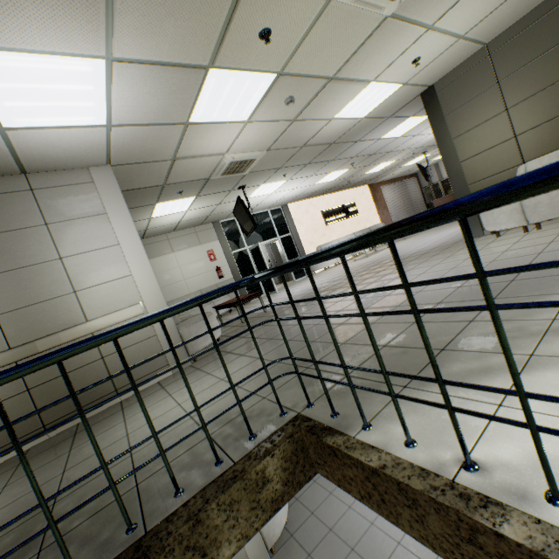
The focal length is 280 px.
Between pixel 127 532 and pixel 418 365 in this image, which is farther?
pixel 418 365

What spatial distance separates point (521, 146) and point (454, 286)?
3720 millimetres

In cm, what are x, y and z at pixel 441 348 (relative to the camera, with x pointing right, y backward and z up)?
(117, -202, -50)

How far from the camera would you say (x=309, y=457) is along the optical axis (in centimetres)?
172

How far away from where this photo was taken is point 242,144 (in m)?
5.18

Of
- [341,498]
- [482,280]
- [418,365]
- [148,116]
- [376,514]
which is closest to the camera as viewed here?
[482,280]

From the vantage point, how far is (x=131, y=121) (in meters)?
3.48

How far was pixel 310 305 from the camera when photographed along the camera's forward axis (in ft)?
18.2

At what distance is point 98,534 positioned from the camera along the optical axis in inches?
58.1

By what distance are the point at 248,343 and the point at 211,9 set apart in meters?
3.87

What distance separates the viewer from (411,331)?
98.8 inches

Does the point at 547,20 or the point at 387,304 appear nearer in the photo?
the point at 387,304

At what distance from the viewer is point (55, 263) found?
3.74 m

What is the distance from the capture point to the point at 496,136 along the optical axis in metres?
5.22

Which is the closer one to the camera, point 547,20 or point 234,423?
point 234,423

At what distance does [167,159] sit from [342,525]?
269 inches

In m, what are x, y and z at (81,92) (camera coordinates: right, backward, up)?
(-1.98, -2.79, 1.87)

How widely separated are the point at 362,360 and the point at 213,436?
129 centimetres

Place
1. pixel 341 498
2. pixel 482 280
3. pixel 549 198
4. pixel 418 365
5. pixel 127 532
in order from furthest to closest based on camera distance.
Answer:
pixel 341 498 > pixel 549 198 > pixel 418 365 > pixel 127 532 > pixel 482 280

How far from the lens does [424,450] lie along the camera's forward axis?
1.23m

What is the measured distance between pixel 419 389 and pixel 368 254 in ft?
35.4

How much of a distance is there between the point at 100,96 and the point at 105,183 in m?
1.51

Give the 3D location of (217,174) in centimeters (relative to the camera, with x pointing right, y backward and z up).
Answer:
(-133, -596, 225)
